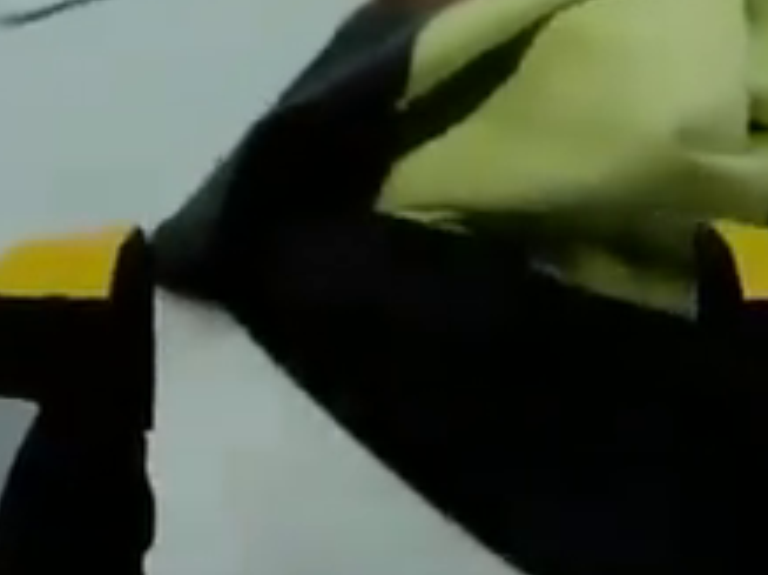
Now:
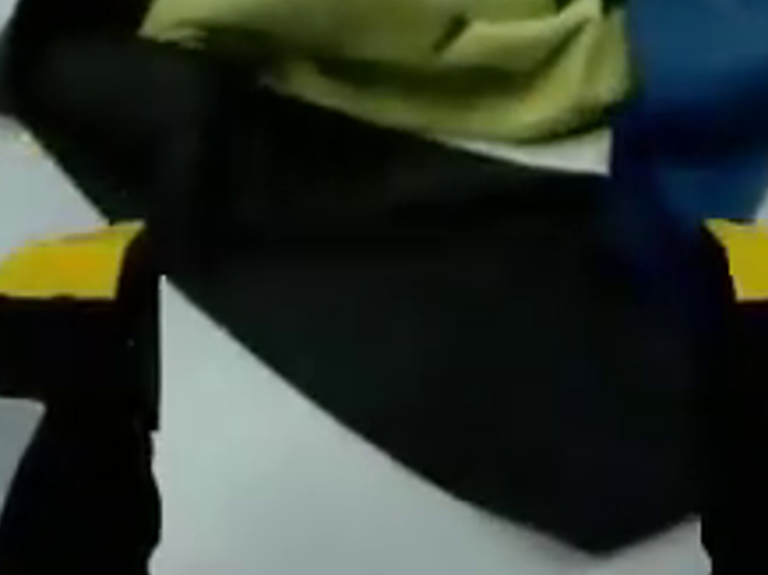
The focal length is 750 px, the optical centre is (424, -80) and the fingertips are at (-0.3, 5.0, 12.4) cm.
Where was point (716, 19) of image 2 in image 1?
out of view
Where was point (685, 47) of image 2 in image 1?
out of view
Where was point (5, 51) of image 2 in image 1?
[214, 222]
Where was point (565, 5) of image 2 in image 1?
out of view
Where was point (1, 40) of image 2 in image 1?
[208, 207]
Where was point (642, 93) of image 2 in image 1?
out of view
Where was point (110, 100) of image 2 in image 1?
[359, 301]
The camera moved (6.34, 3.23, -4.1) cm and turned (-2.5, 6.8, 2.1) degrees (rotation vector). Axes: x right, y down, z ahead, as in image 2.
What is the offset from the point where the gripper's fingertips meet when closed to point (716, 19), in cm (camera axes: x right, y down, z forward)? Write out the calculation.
In image 1: out of view, so can't triangulate
Depth ≈ 23.8 cm
Right of the camera ≈ 9.9 cm
Down from the camera ≈ 3.3 cm
Offset = (right, down, depth) - fingertips = (9.9, 3.3, 23.8) - (-0.3, 5.0, 12.4) = (10.2, -1.7, 11.4) cm
Between the fingers? no
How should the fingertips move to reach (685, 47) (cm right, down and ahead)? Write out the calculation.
In image 1: out of view, so can't triangulate
Depth ≈ 22.1 cm
Right of the camera ≈ 8.1 cm
Down from the camera ≈ 3.9 cm
Offset = (right, down, depth) - fingertips = (8.1, 3.9, 22.1) - (-0.3, 5.0, 12.4) = (8.4, -1.1, 9.7) cm
Between the fingers? no
